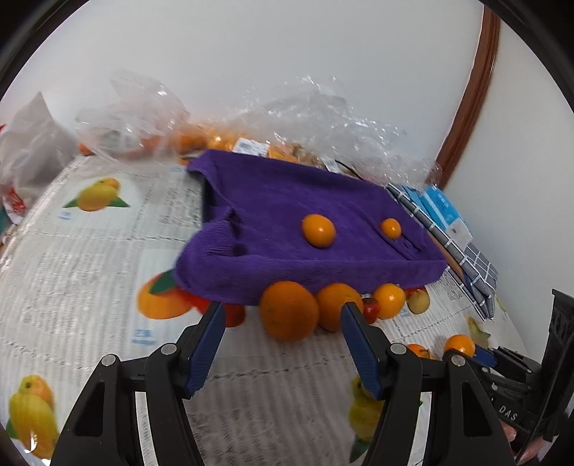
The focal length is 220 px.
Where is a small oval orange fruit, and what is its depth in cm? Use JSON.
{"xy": [319, 232], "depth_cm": 22.1}
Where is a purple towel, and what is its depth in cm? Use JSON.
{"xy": [252, 245], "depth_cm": 20.1}
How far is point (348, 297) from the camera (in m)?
0.161
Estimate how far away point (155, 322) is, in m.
0.126
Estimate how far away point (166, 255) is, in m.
0.170
